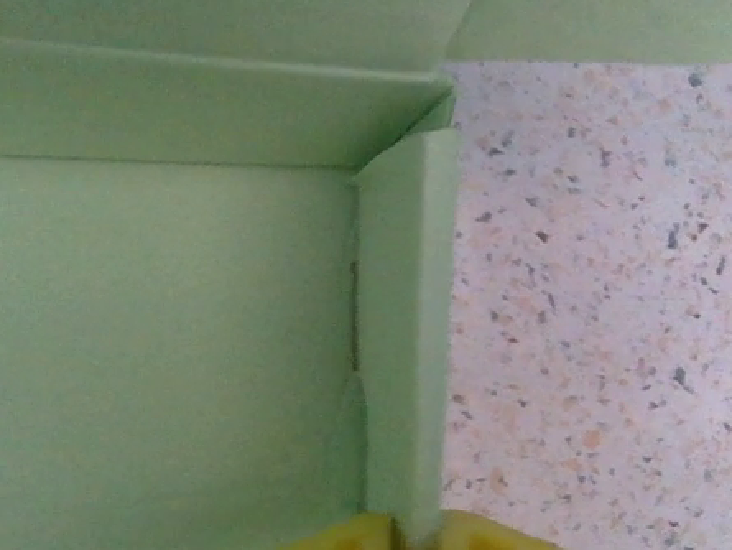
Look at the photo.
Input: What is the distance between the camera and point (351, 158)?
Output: ~4.3 inches
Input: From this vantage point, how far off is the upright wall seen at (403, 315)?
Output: ~3.5 inches
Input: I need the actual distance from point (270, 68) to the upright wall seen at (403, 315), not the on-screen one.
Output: ~1.4 inches
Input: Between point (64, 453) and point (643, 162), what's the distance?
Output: ~5.0 inches
